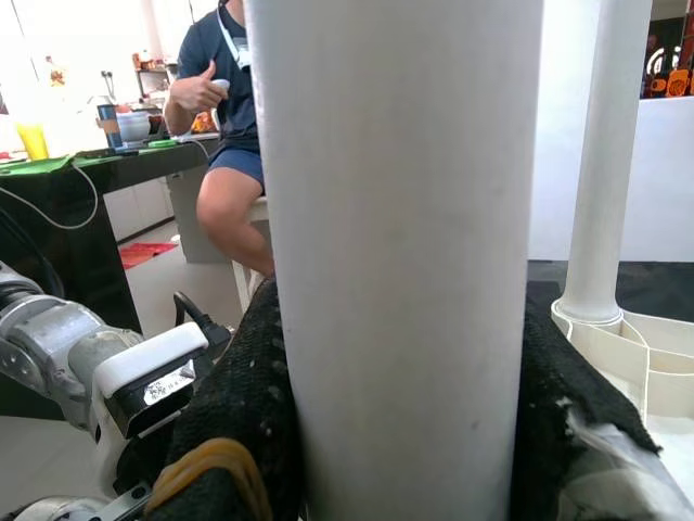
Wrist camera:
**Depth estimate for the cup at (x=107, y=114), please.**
1128 mm

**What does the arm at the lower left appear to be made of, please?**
Mostly silvery metal, by the look of it.

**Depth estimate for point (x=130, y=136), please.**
1174 mm

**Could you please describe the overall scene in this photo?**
A gripper with dark, textured fingers is around a pale upright cylinder in the middle of the view, with part of a metallic robot arm at the lower left. Behind it, a seated person in a dark shirt and blue shorts is beside a dark table with various items on it. On the right, another pale upright post rises from a cream-coloured base with curved compartments.

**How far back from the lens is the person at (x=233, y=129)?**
1072 mm

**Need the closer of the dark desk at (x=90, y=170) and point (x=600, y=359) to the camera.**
point (x=600, y=359)

